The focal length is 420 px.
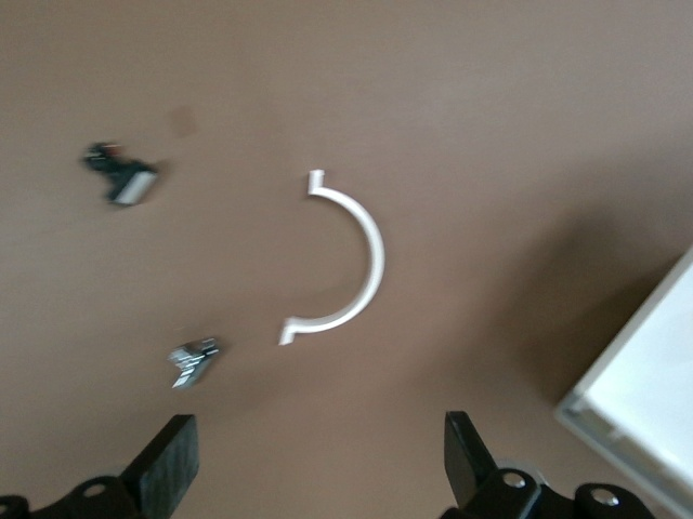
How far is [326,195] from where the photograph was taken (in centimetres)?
45.6

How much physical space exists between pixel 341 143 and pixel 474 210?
0.174 metres

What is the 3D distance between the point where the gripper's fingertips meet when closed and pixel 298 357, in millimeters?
333

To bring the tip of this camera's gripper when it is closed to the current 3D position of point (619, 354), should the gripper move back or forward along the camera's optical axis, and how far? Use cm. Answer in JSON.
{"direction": "forward", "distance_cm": 12.9}

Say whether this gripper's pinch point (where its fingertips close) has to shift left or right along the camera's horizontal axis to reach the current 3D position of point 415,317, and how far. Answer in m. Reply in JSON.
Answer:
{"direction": "right", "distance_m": 0.088}

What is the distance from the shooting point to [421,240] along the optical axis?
490 millimetres

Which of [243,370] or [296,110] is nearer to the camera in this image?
[296,110]

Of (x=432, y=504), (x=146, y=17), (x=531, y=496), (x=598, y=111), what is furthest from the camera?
(x=432, y=504)

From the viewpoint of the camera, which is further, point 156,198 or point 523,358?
point 523,358

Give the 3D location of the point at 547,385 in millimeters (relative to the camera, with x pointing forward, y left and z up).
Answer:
(535, -253, -156)

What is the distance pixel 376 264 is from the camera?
0.468 metres

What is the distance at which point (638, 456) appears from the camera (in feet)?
1.412

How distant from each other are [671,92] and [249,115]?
50.2 cm

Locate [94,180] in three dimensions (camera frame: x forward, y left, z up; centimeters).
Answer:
(43.8, 26.9, 8.9)

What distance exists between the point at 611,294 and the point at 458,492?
500mm

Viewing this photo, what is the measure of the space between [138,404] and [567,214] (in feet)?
1.817

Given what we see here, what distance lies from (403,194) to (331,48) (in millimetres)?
176

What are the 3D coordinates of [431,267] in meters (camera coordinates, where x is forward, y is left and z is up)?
(0.495, -0.096, -0.004)

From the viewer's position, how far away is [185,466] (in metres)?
0.140

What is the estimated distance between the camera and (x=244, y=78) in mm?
443

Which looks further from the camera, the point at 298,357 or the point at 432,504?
the point at 432,504

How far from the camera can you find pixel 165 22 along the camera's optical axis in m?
0.427

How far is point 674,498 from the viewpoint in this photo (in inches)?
14.60

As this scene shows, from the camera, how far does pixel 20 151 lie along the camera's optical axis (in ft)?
1.398

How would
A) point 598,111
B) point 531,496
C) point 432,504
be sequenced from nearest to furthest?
1. point 531,496
2. point 598,111
3. point 432,504

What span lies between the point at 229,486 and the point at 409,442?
225 mm

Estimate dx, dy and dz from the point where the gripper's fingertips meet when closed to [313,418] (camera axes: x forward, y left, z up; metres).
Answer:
(0.338, 0.033, -0.124)
